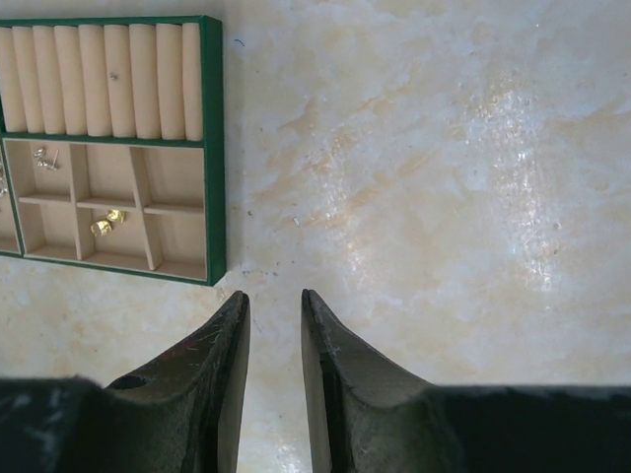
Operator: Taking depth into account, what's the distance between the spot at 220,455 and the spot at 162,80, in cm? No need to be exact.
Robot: 21 centimeters
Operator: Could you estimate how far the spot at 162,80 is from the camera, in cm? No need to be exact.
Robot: 24 centimeters
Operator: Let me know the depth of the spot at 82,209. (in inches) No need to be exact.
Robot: 11 inches
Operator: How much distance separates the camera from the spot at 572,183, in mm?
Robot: 230 millimeters
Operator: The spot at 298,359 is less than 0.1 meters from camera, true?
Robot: nope
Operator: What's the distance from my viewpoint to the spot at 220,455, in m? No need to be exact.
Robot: 0.08 meters
